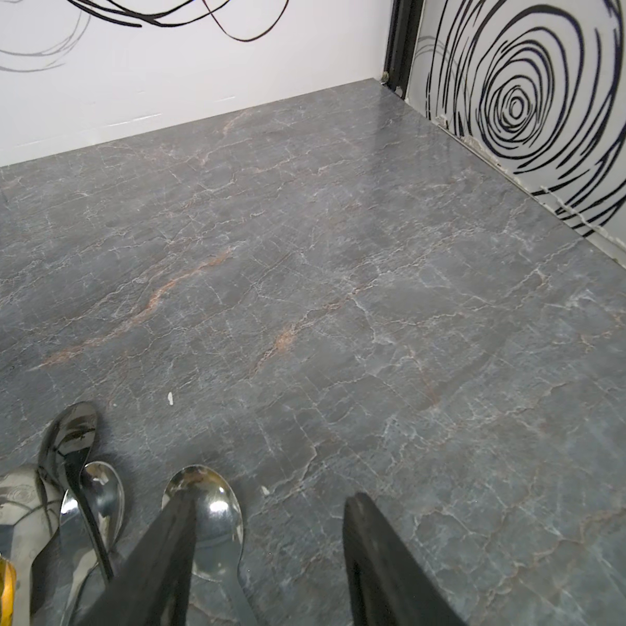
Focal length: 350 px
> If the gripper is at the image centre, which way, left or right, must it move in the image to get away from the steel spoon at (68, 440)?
Right
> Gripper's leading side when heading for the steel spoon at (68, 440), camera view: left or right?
Left
